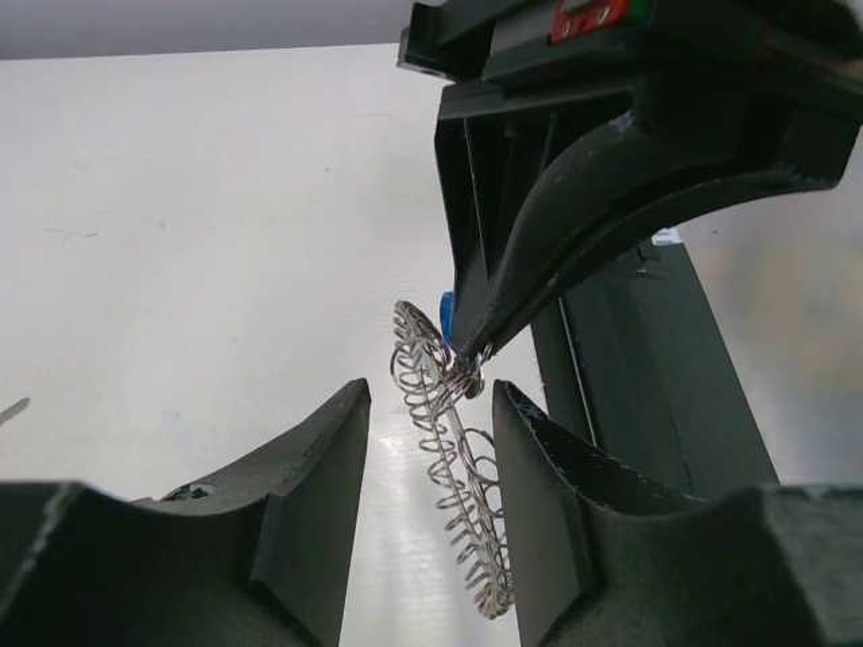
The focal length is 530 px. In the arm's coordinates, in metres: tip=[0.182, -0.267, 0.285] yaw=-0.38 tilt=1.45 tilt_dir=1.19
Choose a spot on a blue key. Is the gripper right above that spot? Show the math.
Blue key: at (444, 313)
Where the gripper would land: (425, 557)
Gap right in the image ≈ 0.006 m
Gap up in the image ≈ 0.054 m
Image right, in the arm's axes = (cos(yaw), sin(yaw)) = (cos(-0.38), sin(-0.38)) = (0.929, -0.371)
Image up, in the arm's axes = (-sin(yaw), cos(yaw)) = (0.371, 0.929)
Move = gap right × image right + gap up × image up = 0.006 × (0.929, -0.371) + 0.054 × (0.371, 0.929) = (0.026, 0.048) m
Target = tip + move = (0.182, -0.267) + (0.026, 0.048) = (0.208, -0.219) m
Length of the move = √(0.026² + 0.048²) = 0.055 m
Lined up (within 0.02 m)? 0.055 ≥ 0.02, so no
